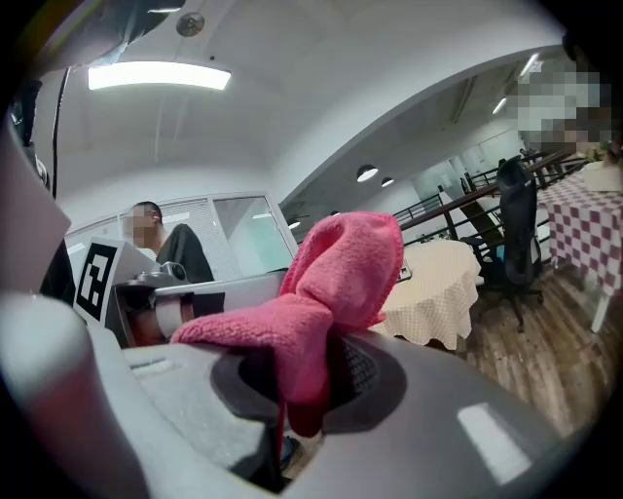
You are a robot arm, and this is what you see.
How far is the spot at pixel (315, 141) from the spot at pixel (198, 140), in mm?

Around 2067 mm, point to point.

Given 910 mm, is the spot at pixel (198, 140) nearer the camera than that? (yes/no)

no

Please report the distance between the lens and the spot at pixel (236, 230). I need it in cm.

Depth: 199.5 cm.

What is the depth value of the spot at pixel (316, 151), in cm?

About 194.6 cm from the camera.

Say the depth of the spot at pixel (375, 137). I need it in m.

It's about 4.241 m away.

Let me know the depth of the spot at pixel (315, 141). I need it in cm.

Approximately 191.3 cm.

